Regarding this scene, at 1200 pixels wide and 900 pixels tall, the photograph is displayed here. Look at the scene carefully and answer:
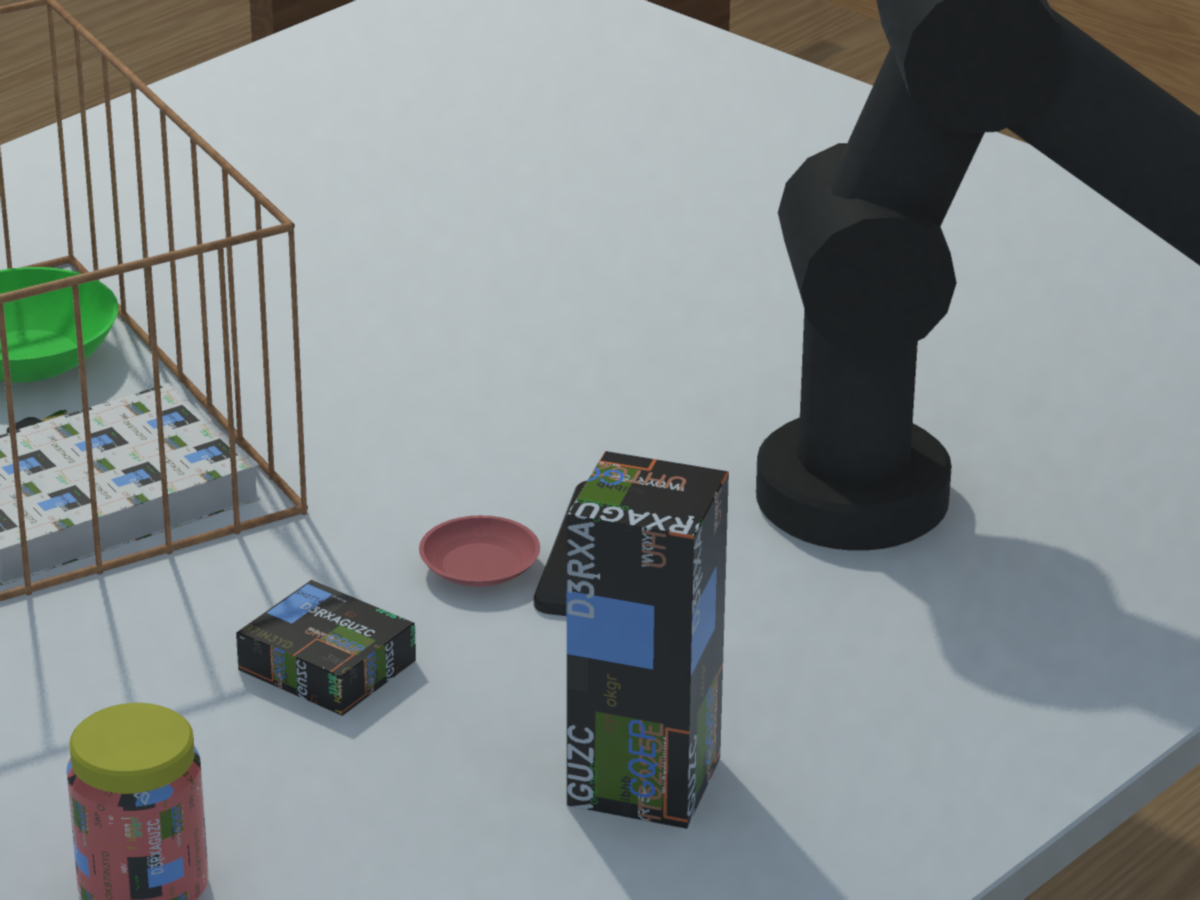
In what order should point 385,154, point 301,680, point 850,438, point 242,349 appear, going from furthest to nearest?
point 385,154, point 242,349, point 850,438, point 301,680

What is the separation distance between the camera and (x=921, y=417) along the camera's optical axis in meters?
2.31

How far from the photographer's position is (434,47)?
2823 millimetres

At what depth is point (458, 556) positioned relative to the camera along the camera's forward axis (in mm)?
2148

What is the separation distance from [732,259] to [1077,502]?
0.40 metres

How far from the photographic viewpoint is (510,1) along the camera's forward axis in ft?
9.53

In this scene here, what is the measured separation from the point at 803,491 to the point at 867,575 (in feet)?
0.23

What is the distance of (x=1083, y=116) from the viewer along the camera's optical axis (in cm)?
202.5

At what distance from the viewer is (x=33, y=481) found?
7.147 feet

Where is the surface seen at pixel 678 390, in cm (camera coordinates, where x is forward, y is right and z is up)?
(233.7, 5.5, 4.1)

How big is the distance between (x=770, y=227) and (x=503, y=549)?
0.49 metres

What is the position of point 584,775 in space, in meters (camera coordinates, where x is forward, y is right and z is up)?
(1.916, -0.009, -0.185)

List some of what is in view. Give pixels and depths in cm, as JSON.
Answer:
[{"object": "box", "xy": [326, 647], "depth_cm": 201.5}]

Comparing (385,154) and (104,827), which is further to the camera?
(385,154)

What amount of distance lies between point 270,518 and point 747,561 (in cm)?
31.1

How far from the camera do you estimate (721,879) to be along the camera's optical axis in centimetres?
187.5

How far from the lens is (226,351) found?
6.907 ft

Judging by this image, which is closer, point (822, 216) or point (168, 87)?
point (822, 216)
